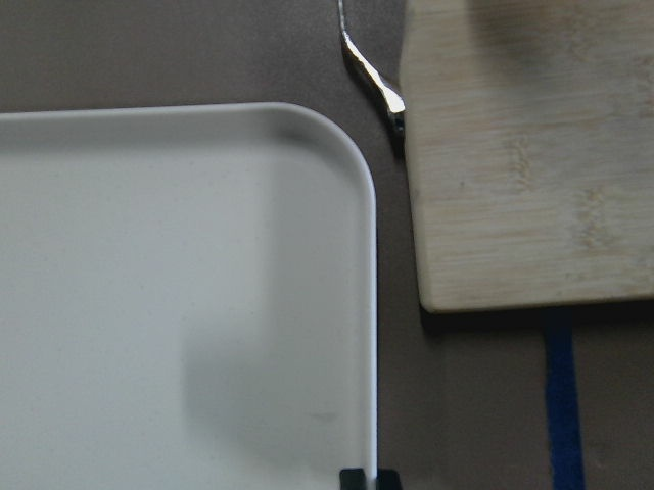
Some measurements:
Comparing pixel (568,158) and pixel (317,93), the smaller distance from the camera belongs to pixel (568,158).
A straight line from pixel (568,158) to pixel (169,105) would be 0.14 metres long.
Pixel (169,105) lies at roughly 0.17 metres from the camera.
